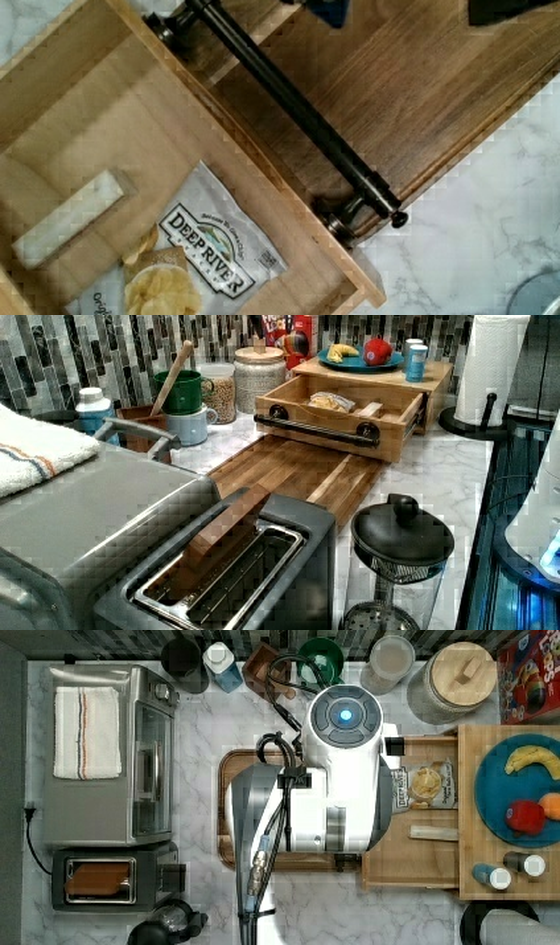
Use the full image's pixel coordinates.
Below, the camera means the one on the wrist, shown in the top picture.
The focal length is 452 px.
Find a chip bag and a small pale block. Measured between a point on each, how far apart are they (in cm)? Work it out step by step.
Chip bag: at (183, 258), depth ~ 41.0 cm
Small pale block: at (67, 219), depth ~ 42.1 cm
Difference across the image ~ 11.5 cm
Depth difference = 42.1 - 41.0 = 1.1 cm
Total distance = sqrt(difference across the image**2 + depth difference**2) = sqrt(11.5**2 + 1.1**2) = 11.6 cm
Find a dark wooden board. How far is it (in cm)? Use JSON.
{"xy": [441, 90], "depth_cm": 45.0}
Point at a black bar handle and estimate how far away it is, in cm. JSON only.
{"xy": [294, 103], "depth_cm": 39.0}
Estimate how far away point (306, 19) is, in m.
0.468
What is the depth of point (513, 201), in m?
0.450
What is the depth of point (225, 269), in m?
0.408
